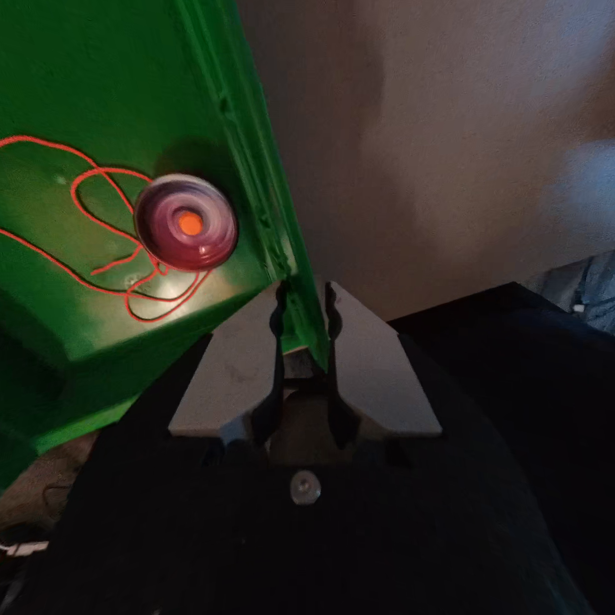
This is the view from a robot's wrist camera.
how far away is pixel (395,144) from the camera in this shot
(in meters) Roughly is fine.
around 0.20 m

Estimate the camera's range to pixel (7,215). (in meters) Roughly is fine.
around 0.15 m

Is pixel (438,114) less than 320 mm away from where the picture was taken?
yes

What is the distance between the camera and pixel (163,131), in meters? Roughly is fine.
around 0.15 m

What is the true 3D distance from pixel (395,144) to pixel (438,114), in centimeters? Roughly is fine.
around 4 cm

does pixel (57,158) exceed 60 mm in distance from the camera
yes

